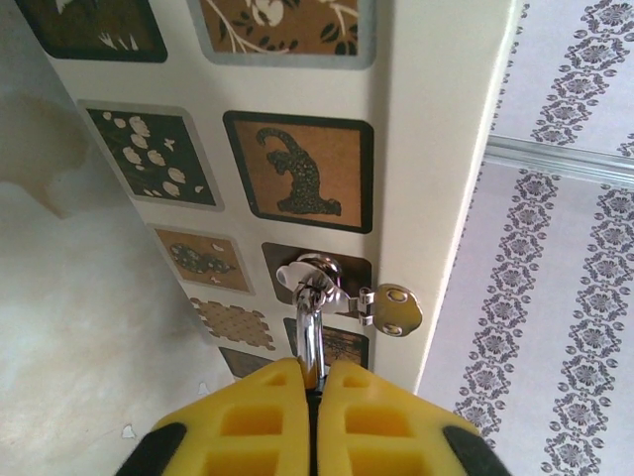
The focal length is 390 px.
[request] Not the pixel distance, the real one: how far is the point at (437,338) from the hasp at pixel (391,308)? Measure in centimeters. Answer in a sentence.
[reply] The hasp at pixel (391,308) lies at a distance from the point at (437,338) of about 62 cm.
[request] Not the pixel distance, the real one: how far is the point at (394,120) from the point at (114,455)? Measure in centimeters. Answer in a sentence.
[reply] The point at (114,455) lies at a distance from the point at (394,120) of about 18 cm.
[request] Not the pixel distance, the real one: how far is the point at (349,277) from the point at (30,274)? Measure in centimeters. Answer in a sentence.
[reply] The point at (30,274) lies at a distance from the point at (349,277) of about 9 cm.
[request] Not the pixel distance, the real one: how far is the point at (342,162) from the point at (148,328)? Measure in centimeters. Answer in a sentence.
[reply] The point at (148,328) lies at a distance from the point at (342,162) of about 13 cm.
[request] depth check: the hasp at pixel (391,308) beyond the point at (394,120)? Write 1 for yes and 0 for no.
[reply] 1
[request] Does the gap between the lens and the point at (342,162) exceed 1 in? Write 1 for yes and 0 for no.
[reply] 1
